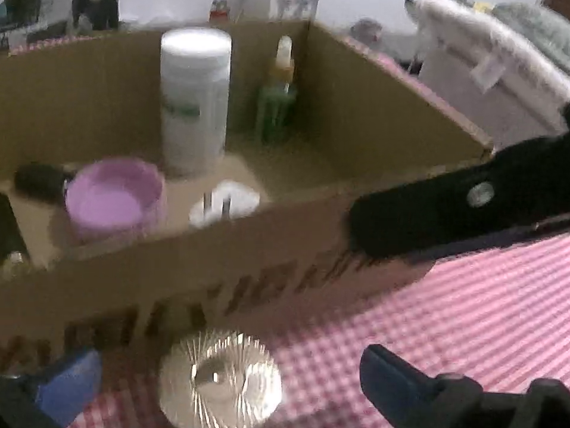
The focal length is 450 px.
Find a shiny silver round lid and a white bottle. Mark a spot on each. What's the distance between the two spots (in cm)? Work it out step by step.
Shiny silver round lid: at (221, 391), depth: about 19.1 cm
White bottle: at (195, 99), depth: about 30.9 cm
Offset in the image plane: about 17.2 cm
Depth offset = 30.9 - 19.1 = 11.8 cm
Total distance = sqrt(offset in the image plane^2 + depth offset^2) = sqrt(17.2^2 + 11.8^2) = 20.9 cm
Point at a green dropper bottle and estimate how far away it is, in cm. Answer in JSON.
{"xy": [277, 96], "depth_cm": 36.5}
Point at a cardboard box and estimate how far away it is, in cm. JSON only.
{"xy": [131, 293], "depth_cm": 17.6}
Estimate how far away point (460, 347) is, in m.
0.261
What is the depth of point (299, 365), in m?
0.247
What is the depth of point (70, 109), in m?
0.324
